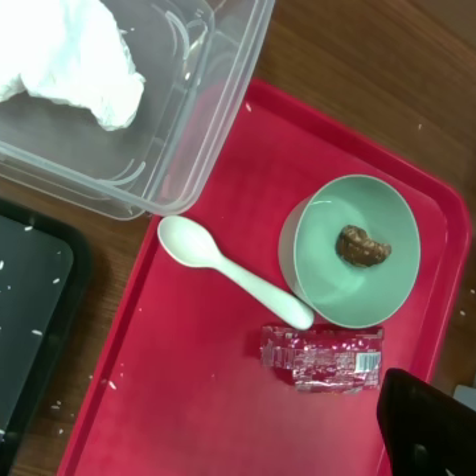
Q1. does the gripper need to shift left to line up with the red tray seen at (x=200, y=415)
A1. Nope

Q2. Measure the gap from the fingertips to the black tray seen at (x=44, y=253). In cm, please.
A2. 23.7

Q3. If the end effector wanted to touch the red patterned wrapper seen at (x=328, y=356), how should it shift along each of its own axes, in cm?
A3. right by 11.8; down by 17.4; forward by 21.0

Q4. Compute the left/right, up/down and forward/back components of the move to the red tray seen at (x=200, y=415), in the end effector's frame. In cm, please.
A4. right by 1.0; down by 20.5; forward by 17.5

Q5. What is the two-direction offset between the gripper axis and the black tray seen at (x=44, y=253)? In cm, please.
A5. left by 10.3; down by 7.2

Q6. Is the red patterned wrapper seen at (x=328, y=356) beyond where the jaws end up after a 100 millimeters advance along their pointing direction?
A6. Yep

